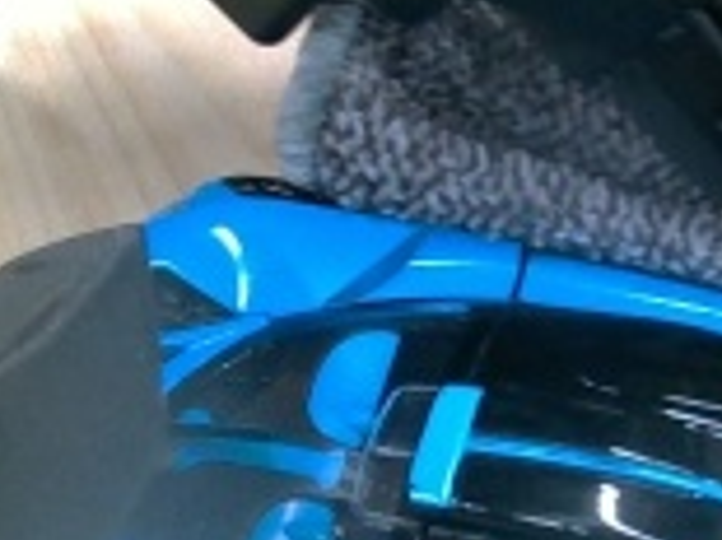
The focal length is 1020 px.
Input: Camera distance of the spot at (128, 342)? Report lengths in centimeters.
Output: Roughly 8.3 cm.
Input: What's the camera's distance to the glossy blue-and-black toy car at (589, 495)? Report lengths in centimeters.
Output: Roughly 8.4 cm.
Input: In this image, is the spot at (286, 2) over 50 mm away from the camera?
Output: Yes.
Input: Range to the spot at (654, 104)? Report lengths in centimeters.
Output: Roughly 10.0 cm.
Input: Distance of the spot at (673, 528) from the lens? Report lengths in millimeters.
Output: Roughly 82 mm.
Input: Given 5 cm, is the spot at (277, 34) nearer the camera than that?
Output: No.
